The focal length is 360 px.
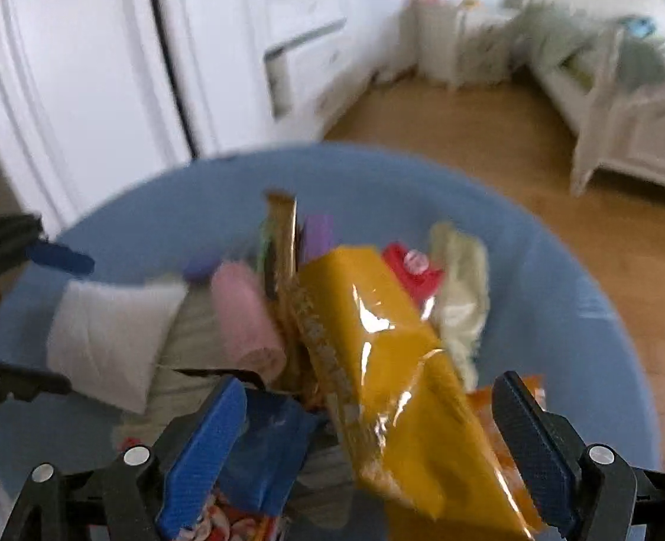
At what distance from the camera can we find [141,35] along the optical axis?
569mm

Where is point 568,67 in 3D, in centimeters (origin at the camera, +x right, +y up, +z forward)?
(114.0, 103.8, 133.4)

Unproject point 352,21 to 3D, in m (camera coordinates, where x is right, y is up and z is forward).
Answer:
(0.078, 1.381, 1.684)

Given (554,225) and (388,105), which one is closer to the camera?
(554,225)

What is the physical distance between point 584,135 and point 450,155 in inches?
24.06

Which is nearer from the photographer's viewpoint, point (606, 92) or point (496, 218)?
point (496, 218)

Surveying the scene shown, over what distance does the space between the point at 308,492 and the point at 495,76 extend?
2.79 m

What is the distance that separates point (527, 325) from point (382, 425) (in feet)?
0.46

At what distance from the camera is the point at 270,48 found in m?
1.03

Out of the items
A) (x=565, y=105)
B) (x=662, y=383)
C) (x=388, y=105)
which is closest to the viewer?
(x=662, y=383)

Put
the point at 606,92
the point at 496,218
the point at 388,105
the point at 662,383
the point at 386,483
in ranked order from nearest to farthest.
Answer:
the point at 386,483
the point at 496,218
the point at 662,383
the point at 606,92
the point at 388,105

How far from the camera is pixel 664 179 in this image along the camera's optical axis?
1.01 meters

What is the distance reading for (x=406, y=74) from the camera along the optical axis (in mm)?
2434

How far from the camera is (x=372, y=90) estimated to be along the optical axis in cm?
227.3

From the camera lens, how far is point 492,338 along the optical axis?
20.2 centimetres

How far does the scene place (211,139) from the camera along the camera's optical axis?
86.5cm

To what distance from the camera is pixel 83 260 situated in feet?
0.73

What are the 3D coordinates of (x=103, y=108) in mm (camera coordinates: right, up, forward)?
(-444, 311, 550)

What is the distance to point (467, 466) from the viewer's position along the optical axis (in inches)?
4.09

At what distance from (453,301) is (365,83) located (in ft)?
7.92

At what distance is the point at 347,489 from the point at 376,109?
2.15 meters

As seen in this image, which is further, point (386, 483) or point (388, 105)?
point (388, 105)

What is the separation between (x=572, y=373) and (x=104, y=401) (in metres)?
0.29
